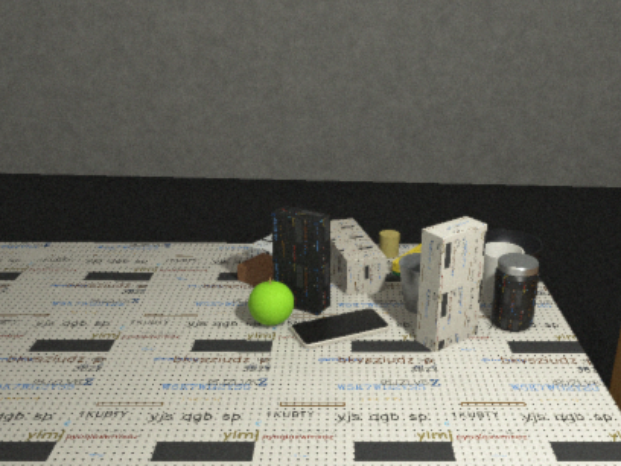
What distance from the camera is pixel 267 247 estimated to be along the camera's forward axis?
4.346 feet

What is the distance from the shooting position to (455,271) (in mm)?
992

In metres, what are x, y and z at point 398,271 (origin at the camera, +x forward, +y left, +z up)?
(1.262, -0.160, -0.071)

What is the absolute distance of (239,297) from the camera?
1.20m

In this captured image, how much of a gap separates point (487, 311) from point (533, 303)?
95 millimetres

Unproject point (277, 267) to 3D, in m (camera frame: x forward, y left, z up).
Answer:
(1.143, 0.052, -0.057)

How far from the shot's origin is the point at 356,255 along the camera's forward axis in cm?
119.3

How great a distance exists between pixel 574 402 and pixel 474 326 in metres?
0.20

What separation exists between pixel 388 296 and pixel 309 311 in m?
0.15

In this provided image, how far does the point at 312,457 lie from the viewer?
815 mm

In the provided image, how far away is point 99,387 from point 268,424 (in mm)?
248

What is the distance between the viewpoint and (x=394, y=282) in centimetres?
124.2

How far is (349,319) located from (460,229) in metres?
0.24

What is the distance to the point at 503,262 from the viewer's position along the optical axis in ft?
3.44

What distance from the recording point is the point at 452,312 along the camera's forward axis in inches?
40.06

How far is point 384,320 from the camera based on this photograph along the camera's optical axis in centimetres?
109.8

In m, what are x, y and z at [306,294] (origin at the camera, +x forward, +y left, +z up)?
(1.130, 0.005, -0.100)
